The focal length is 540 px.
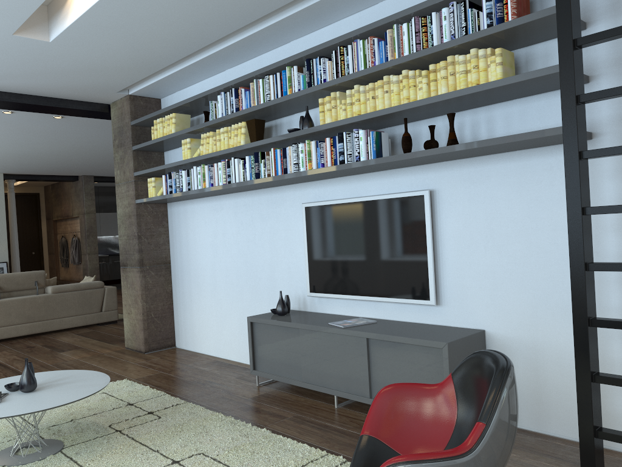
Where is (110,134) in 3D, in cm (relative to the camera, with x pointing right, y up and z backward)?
(-316, 156, -849)

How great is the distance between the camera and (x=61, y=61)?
4.94 meters

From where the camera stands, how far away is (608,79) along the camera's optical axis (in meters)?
2.94

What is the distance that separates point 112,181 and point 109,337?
309 inches

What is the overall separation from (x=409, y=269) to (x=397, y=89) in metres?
1.26

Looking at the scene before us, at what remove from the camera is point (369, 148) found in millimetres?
3720

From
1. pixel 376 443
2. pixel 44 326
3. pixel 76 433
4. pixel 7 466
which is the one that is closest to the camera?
pixel 376 443

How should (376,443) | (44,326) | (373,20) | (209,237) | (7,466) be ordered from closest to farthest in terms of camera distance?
(376,443) < (7,466) < (373,20) < (209,237) < (44,326)

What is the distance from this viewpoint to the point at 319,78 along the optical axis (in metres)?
4.04

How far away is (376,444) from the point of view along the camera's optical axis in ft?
7.28

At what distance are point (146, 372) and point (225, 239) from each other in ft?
5.04

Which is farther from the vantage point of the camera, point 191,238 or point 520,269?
point 191,238

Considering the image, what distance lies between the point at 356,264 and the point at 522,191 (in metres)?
1.42

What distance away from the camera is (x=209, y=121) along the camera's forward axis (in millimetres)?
5041

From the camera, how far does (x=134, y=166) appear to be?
622cm

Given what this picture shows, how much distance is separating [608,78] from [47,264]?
1573 cm

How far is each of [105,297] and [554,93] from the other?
290 inches

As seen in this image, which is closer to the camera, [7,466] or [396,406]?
[396,406]

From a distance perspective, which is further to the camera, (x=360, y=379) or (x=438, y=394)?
(x=360, y=379)

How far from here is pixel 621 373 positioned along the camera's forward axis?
2.97 metres

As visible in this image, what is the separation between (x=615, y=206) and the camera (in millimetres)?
2493

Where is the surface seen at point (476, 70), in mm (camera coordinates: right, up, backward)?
(971, 957, -3161)

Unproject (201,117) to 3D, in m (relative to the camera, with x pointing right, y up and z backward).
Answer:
(-1.19, 1.26, -5.86)
